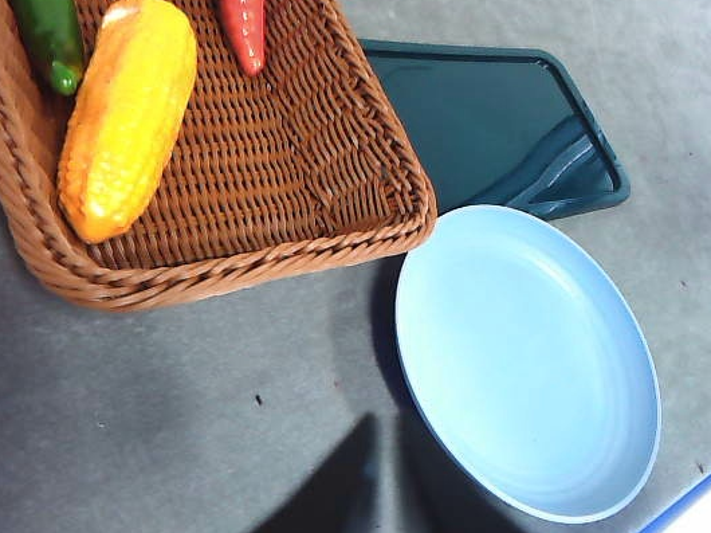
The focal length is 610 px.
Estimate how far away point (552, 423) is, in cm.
38.7
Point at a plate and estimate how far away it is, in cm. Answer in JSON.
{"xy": [526, 363], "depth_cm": 40.0}
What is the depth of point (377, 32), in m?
0.482
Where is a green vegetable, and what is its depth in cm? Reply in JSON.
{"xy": [43, 14], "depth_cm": 30.2}
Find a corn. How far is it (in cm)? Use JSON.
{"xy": [128, 112], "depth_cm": 27.5}
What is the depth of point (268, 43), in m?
0.395
